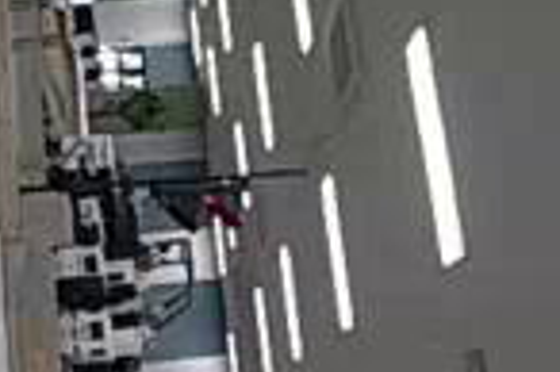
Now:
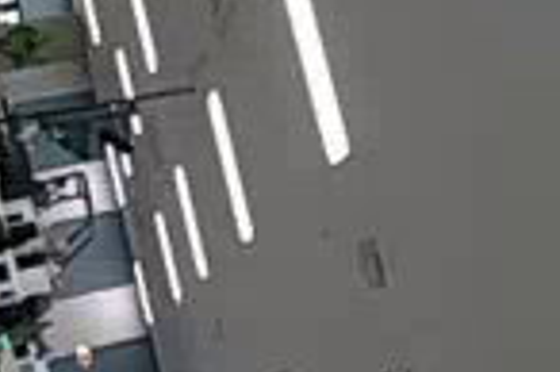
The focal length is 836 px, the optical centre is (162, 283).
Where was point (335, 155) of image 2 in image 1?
[448, 256]
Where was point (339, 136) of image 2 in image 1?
[454, 237]
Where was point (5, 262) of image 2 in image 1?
[101, 320]
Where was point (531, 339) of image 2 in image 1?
out of view
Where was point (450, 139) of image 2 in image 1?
out of view
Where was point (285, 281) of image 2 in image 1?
out of view
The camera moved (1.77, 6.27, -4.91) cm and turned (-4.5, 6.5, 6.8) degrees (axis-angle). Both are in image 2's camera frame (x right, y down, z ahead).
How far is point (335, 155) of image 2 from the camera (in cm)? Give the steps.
Match in image 1: (448, 256)
Lens distortion: small
Without the rotation = (448, 256) rotated by (4.5, -6.5, -6.8) degrees = (339, 164)
Disparity in y = 164 - 155 = 9 px, too small to triangulate
Depth by eye: about 443.5 cm
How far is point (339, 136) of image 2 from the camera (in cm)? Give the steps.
Match in image 1: (454, 237)
Lens distortion: small
Without the rotation = (454, 237) rotated by (4.5, -6.5, -6.8) degrees = (342, 145)
Disparity in y = 145 - 136 = 9 px, too small to triangulate
Depth by eye: about 438.5 cm
